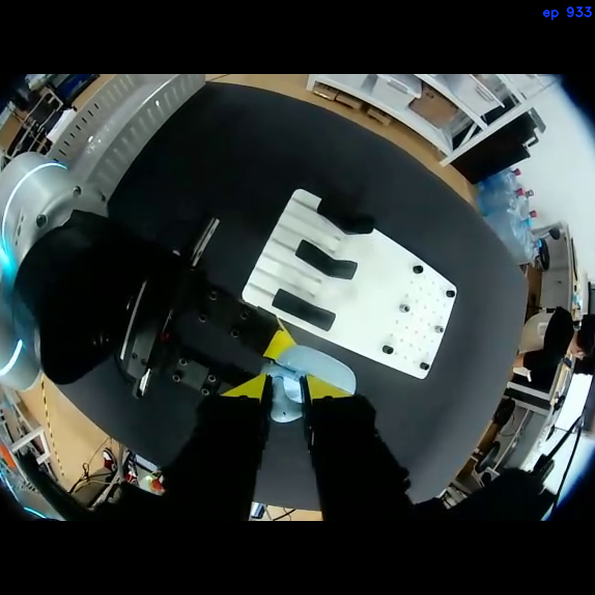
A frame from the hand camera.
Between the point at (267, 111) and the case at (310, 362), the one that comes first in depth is the case at (310, 362).
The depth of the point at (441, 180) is 303 millimetres.
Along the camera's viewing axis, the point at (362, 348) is 270 millimetres out.
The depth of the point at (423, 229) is 291 millimetres.
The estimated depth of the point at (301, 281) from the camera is 257 millimetres.
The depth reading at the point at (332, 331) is 264 millimetres.
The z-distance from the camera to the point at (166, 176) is 235 millimetres.
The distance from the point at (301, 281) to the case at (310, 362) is 150 millimetres.
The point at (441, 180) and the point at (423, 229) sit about 138 millimetres from each other.
